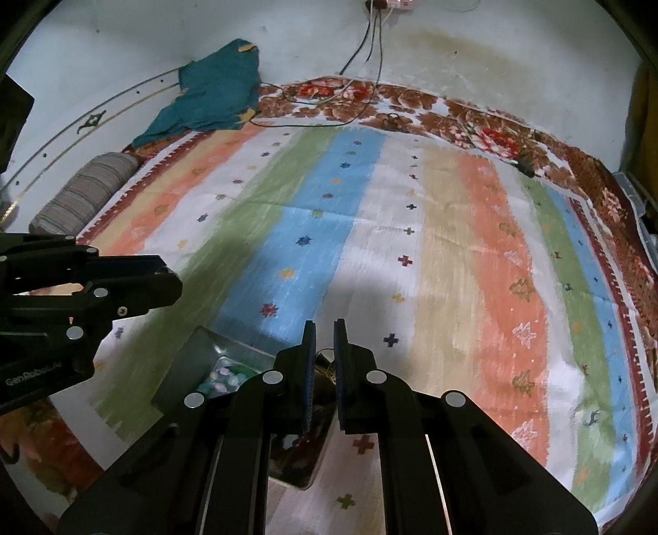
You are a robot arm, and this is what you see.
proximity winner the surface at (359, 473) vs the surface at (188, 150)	surface at (359, 473)
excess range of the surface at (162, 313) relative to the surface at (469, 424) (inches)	8.5
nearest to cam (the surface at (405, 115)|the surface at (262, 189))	surface at (262, 189)
